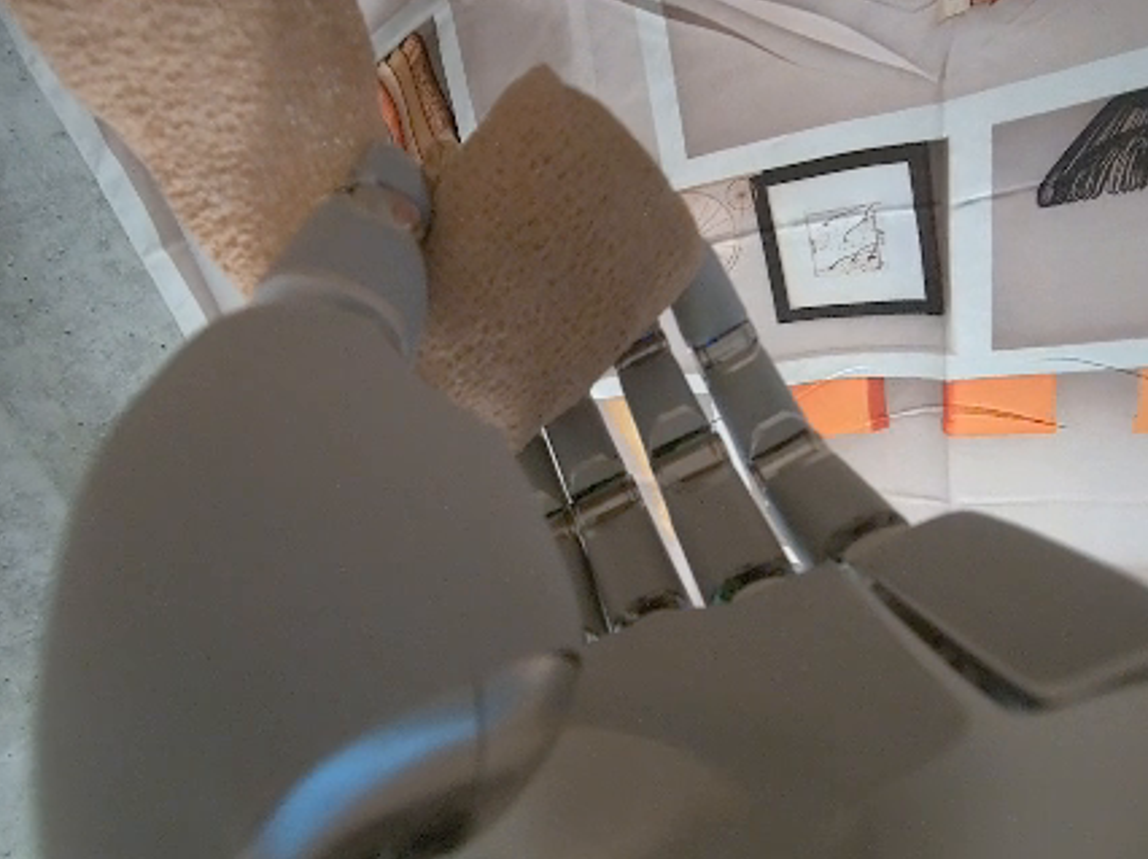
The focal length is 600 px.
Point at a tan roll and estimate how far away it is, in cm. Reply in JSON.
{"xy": [537, 270], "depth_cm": 12.0}
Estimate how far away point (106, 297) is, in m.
0.81
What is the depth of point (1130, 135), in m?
0.31
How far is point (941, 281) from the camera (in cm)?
37.6
